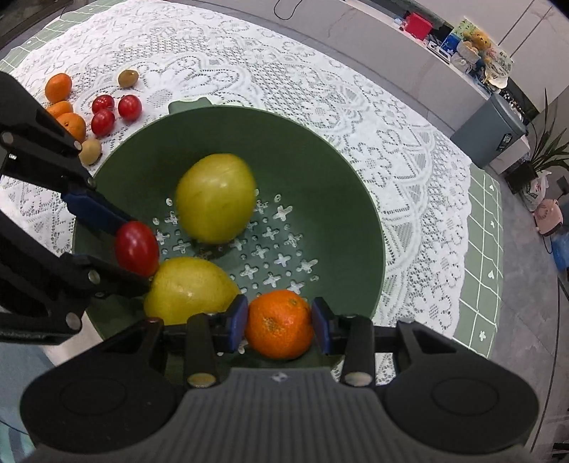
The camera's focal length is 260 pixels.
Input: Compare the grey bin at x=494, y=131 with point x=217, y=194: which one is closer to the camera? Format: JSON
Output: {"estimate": "point x=217, y=194"}
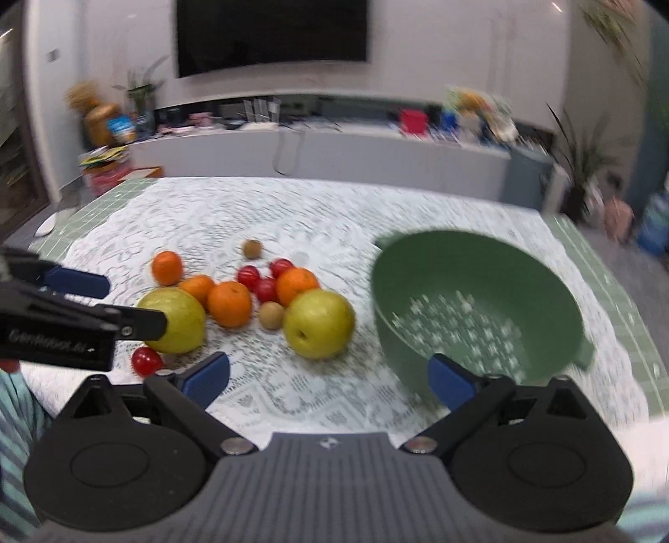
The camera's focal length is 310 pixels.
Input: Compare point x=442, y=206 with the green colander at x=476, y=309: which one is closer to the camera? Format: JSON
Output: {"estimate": "green colander at x=476, y=309"}
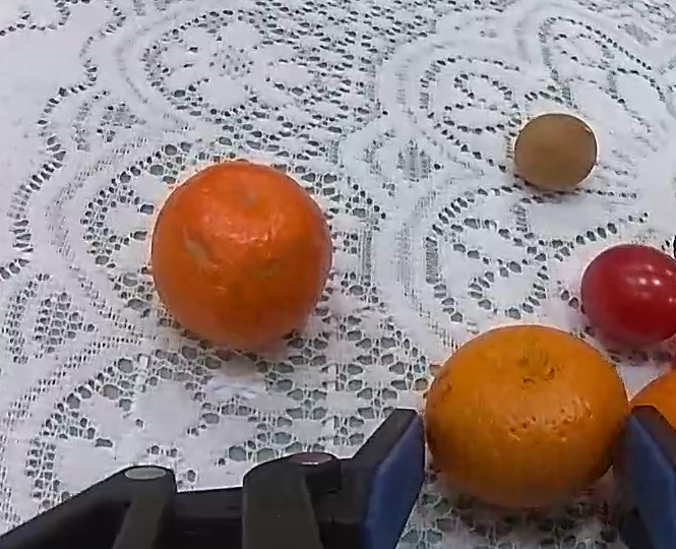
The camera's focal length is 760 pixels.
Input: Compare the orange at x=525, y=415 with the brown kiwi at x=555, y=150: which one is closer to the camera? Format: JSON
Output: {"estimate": "orange"}
